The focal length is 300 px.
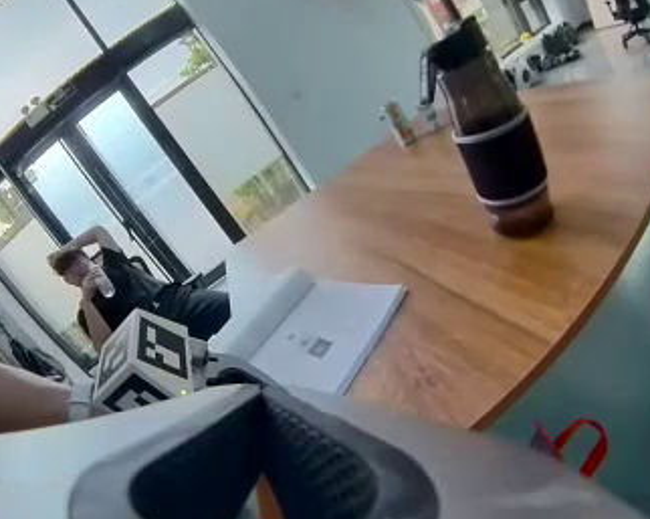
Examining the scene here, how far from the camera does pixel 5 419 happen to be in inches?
6.23

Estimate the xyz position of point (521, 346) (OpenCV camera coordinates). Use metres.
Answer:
(0.182, 0.080, 0.264)

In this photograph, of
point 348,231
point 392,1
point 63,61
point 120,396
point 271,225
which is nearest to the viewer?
point 120,396

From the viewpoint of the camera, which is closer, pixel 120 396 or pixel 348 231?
pixel 120 396

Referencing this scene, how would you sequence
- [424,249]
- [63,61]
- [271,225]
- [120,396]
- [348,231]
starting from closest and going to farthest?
[120,396] < [424,249] < [348,231] < [271,225] < [63,61]

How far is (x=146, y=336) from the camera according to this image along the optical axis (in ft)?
0.73

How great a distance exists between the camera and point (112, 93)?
2374mm

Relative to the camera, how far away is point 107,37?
2.19 meters

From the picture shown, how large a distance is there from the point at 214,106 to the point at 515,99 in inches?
128.39

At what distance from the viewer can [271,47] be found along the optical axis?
2.62 m

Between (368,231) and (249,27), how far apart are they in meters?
3.04

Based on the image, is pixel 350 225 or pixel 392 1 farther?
pixel 392 1

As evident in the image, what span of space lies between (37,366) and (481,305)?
3.83 m

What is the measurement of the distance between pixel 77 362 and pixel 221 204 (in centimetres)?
266.9

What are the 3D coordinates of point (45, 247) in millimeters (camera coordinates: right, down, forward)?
(-3048, -90, 2481)

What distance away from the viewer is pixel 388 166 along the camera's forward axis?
2.913 ft

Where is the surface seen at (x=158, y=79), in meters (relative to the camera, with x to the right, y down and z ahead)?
(-1.686, -1.905, 2.560)

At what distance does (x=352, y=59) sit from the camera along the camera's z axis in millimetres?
2942

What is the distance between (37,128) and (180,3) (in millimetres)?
2032

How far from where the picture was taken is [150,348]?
0.22 m

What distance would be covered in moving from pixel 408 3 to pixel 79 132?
13.419 feet

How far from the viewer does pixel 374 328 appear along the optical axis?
377 mm

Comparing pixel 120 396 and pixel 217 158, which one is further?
pixel 217 158
